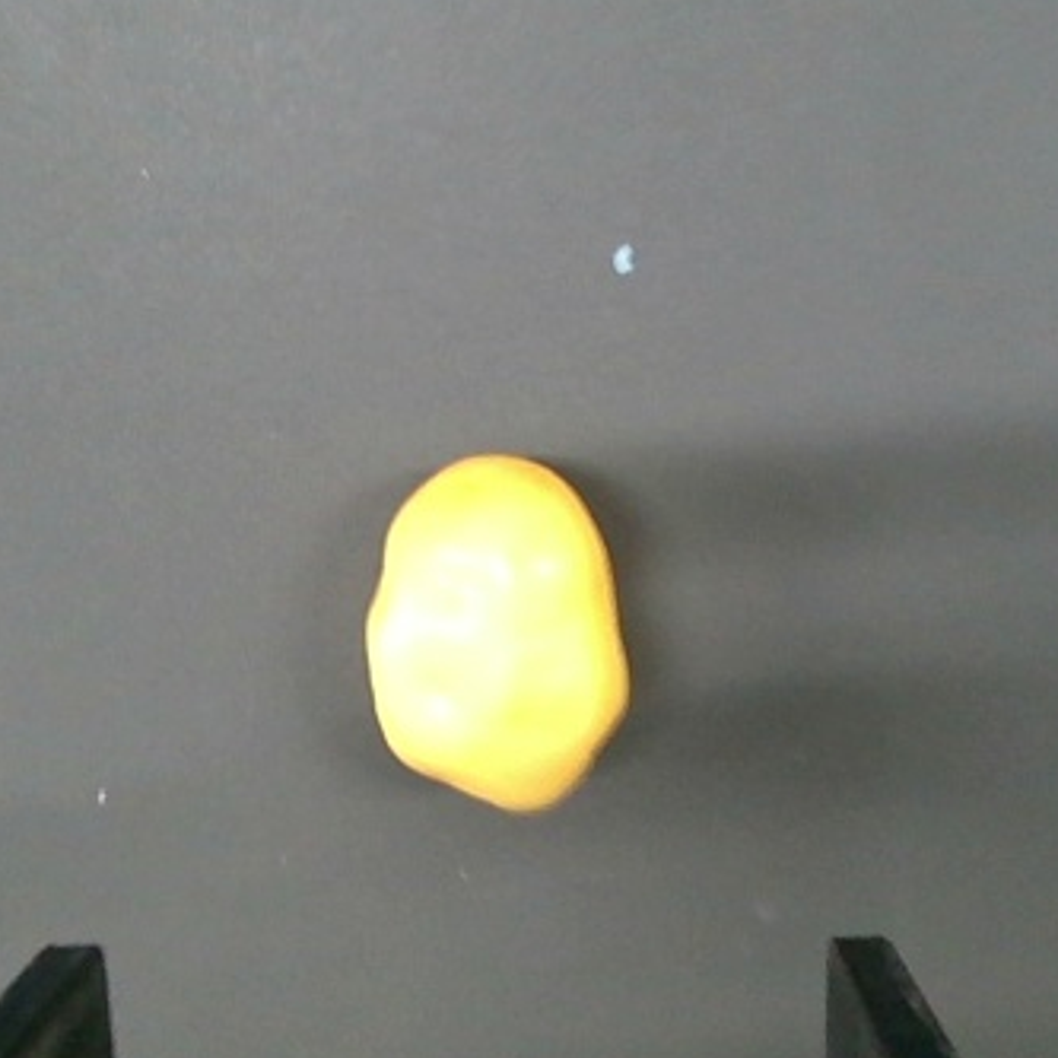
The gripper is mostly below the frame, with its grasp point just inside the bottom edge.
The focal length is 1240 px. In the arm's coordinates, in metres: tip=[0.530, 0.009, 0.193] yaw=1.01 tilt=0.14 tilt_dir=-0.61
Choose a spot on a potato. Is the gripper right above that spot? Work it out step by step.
Potato: pixel (500, 627)
Spot straight below the gripper: (512, 674)
Error right in the image: about -0.003 m
Error up in the image: about 0.012 m
Image right, in the arm's axes = (cos(yaw), sin(yaw)) = (cos(1.01), sin(1.01)) = (0.532, 0.847)
Image up, in the arm's axes = (-sin(yaw), cos(yaw)) = (-0.847, 0.532)
Move = error right * image right + error up * image up = -0.003 * (0.532, 0.847) + 0.012 * (-0.847, 0.532) = (-0.012, 0.004) m
Goal = tip + move = (0.530, 0.009) + (-0.012, 0.004) = (0.518, 0.013) m
Length of the move = sqrt((-0.012)^2 + 0.004^2) = 0.013 m
Lined up (within 0.02 m)? 0.013 < 0.02, so yes
